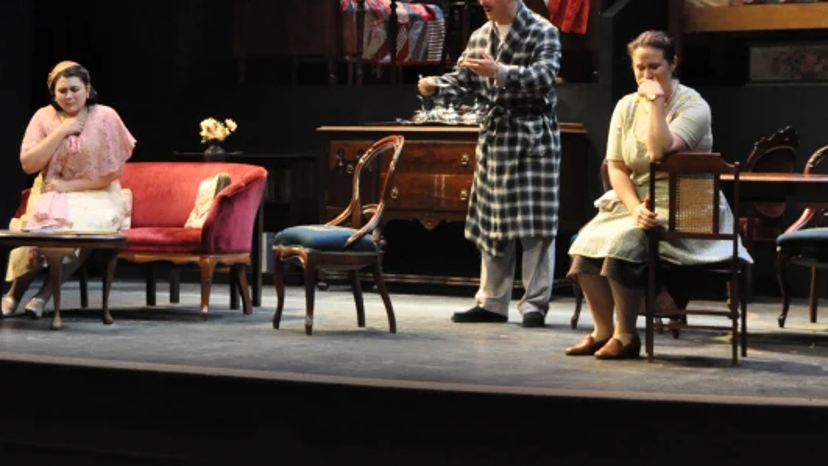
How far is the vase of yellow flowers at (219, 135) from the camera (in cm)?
968.8
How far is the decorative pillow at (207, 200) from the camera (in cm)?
847.3
